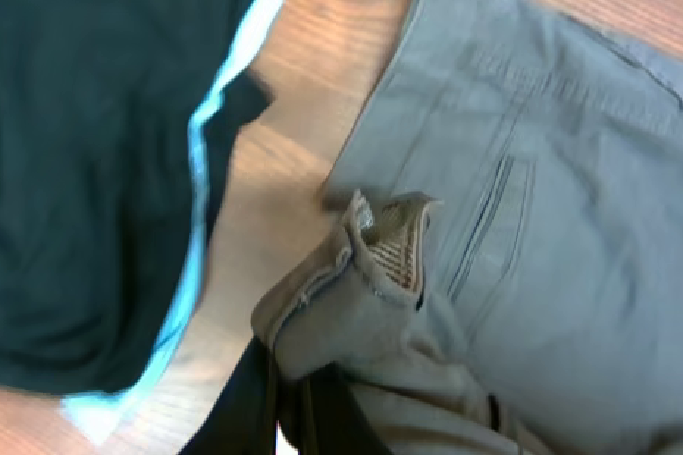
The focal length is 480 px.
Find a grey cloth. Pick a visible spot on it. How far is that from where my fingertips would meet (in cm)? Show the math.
Where the fingertips would meet: pixel (286, 361), depth ≈ 9.5 cm
Grey cloth: pixel (577, 141), depth ≈ 30.0 cm
Ahead = object depth - fingertip depth = 30.0 - 9.5 = 20.5 cm
Right of the fingertips ≈ 18.2 cm
Down from the fingertips ≈ -6.6 cm
Straight-line distance = sqrt(ahead^2 + right^2 + down^2) = sqrt(20.5^2 + 18.2^2 + (-6.6)^2) = 28.2 cm
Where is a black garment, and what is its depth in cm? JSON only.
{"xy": [27, 41], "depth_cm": 28.9}
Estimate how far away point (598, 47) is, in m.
0.298
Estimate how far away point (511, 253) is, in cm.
30.4
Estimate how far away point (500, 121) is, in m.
0.304
